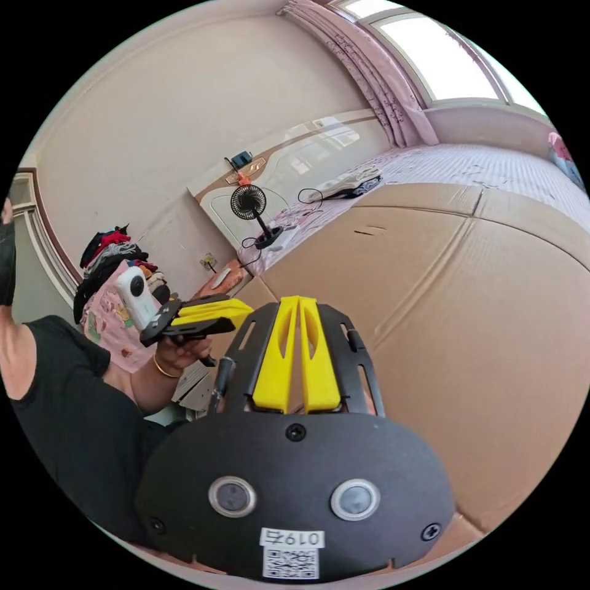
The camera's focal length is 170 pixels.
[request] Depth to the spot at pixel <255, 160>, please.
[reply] roughly 87.4cm
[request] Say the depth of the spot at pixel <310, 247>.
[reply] roughly 49.4cm
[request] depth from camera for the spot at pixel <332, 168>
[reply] roughly 105.3cm
